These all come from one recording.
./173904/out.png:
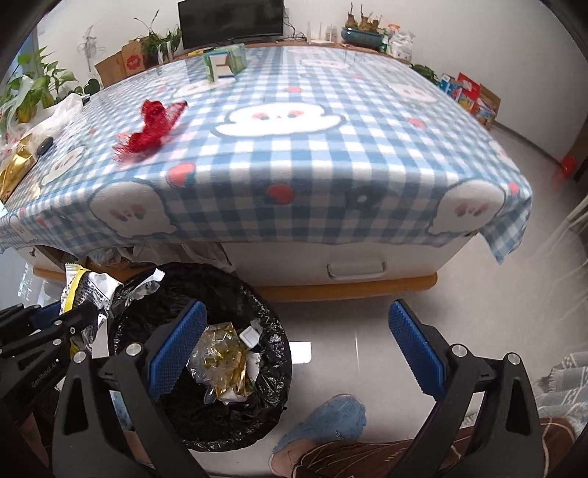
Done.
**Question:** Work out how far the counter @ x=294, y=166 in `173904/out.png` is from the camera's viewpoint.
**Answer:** 155 millimetres

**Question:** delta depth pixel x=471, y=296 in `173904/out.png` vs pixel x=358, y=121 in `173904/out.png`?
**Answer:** 373 millimetres

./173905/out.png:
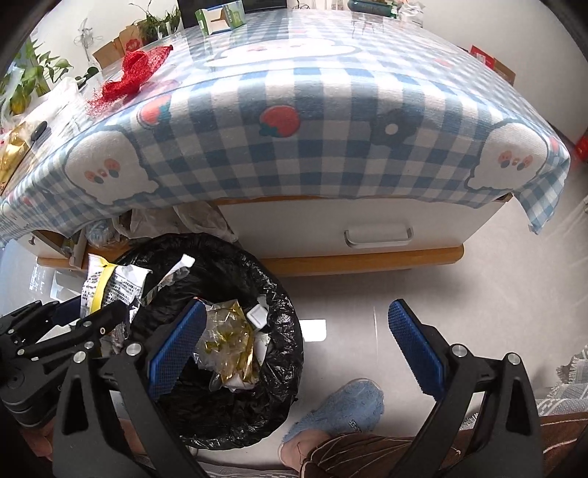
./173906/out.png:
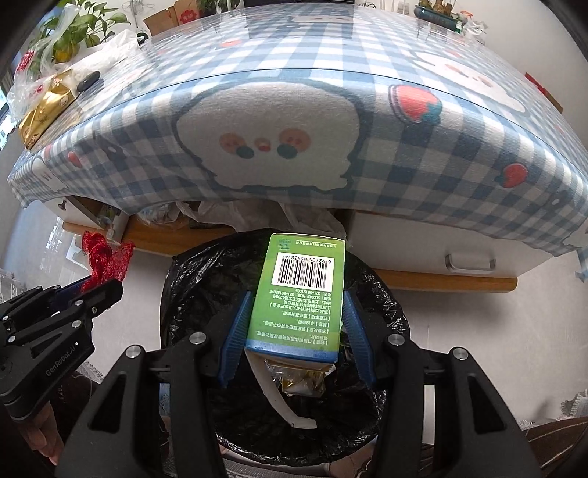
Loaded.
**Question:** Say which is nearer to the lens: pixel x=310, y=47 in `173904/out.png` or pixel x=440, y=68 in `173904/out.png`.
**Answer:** pixel x=310, y=47 in `173904/out.png`

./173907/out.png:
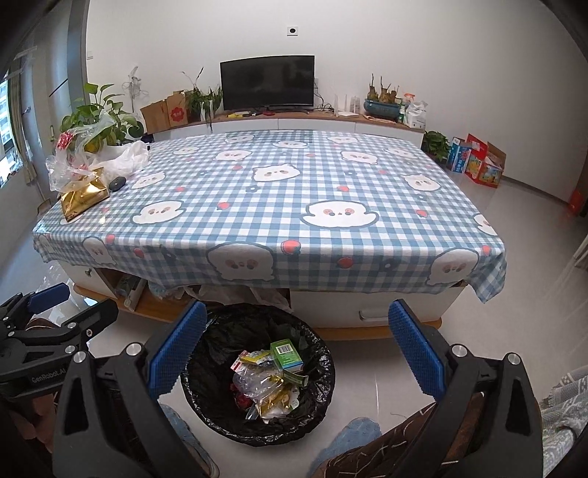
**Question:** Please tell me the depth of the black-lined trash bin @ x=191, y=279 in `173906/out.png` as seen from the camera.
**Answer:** 240 millimetres

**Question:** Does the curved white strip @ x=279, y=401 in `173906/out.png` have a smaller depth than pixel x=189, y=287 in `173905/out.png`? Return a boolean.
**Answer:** true

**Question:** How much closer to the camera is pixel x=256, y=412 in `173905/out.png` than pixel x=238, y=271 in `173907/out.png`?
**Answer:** 139 millimetres

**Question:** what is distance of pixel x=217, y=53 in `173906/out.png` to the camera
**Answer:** 119 millimetres

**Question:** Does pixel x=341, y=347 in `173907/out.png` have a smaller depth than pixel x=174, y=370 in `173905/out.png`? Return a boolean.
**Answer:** false

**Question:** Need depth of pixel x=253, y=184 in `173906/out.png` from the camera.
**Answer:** 146 millimetres

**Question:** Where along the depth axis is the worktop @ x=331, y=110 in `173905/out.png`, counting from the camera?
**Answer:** 106 millimetres

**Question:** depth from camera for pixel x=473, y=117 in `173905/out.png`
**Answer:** 98 millimetres

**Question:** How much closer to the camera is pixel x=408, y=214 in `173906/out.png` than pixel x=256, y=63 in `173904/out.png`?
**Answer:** 187 millimetres

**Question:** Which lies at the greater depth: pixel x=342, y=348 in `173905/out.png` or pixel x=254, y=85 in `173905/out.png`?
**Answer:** pixel x=342, y=348 in `173905/out.png`

